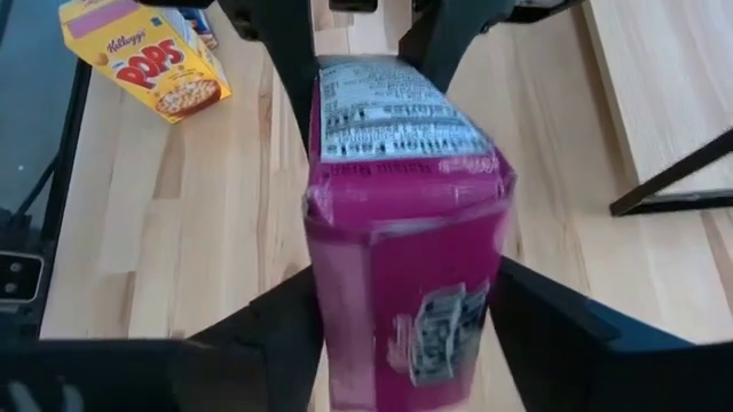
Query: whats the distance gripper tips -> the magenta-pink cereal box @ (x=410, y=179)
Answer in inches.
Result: 2.0 inches
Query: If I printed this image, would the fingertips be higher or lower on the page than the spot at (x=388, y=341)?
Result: Higher
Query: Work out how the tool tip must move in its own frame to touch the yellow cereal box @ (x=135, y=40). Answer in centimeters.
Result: Left by 20.3 centimeters / up by 7.7 centimeters / forward by 22.9 centimeters
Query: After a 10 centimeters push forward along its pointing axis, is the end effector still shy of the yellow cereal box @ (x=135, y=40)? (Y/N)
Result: Y
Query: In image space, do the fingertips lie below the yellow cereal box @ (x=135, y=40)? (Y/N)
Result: Y
